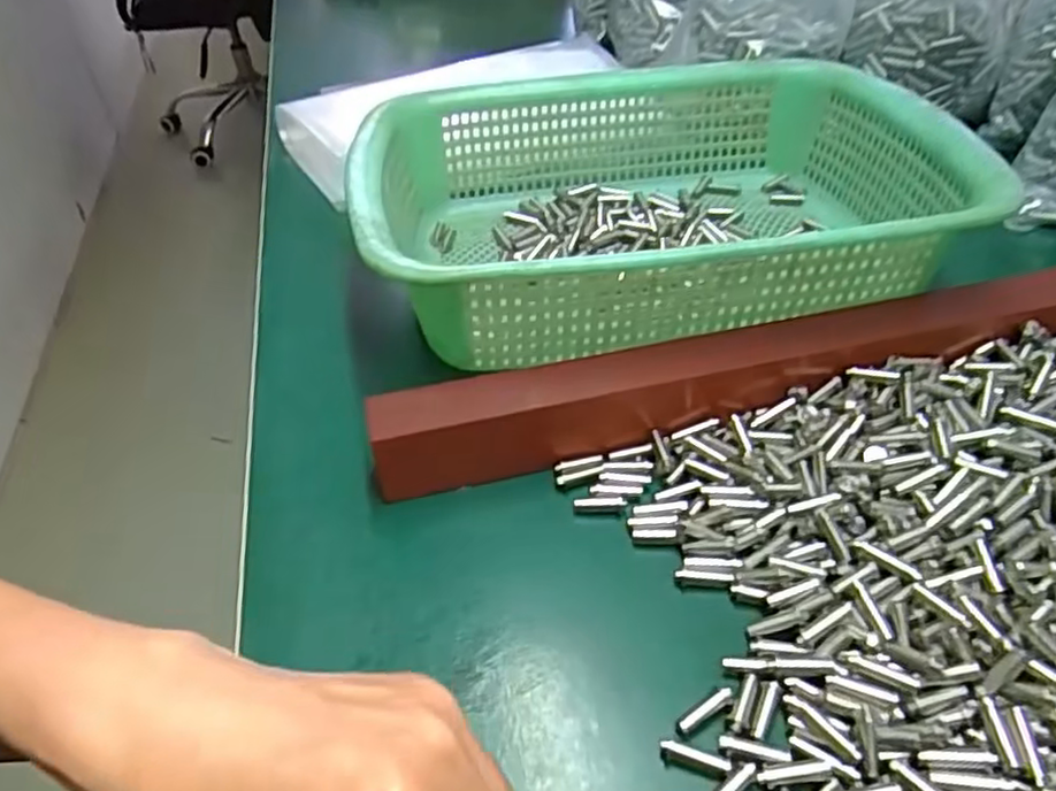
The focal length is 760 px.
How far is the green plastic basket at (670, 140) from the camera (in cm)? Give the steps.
Edge pixels: (355, 246), (1006, 160)
Real span ≈ 35.5 cm
Span in the image = sqrt((1006 - 355)^2 + (246 - 160)^2) = 657 px
Distance from the camera = focal length * real span / span in the image = 760 * 35.5 / 657 = 41.1 cm
